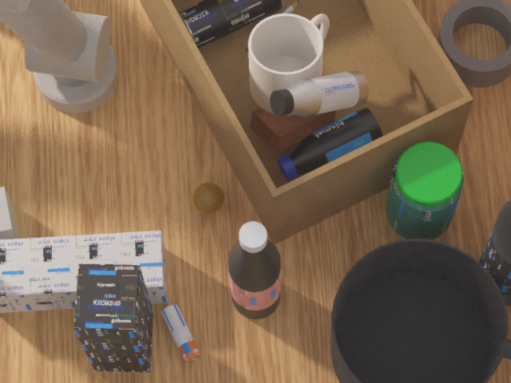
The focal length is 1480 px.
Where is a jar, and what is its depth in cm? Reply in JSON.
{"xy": [424, 191], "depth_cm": 169.9}
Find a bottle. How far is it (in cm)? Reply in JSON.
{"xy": [255, 273], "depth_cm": 164.2}
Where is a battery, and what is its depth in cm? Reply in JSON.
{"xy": [180, 333], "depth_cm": 176.4}
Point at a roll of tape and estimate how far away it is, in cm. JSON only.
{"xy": [478, 15], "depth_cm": 190.4}
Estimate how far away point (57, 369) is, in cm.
177.2
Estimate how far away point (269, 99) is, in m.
1.781
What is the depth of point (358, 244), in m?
1.822
